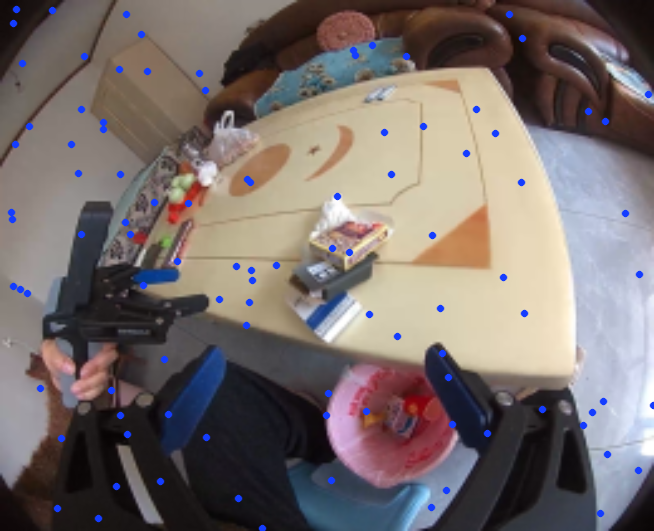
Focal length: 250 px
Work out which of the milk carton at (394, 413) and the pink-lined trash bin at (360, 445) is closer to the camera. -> pink-lined trash bin
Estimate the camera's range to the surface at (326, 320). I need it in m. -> 0.290
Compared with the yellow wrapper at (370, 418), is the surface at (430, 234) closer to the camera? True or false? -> True.
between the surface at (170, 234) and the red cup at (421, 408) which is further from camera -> surface at (170, 234)
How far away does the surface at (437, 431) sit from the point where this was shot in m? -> 0.441
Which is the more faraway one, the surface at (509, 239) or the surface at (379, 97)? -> surface at (379, 97)
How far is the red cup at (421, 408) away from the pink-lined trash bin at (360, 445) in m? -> 0.163
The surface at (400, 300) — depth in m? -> 0.284
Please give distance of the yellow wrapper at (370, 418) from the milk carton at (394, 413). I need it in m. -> 0.078
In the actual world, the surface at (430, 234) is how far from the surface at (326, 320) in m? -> 0.171
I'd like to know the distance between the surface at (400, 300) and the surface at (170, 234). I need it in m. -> 0.778
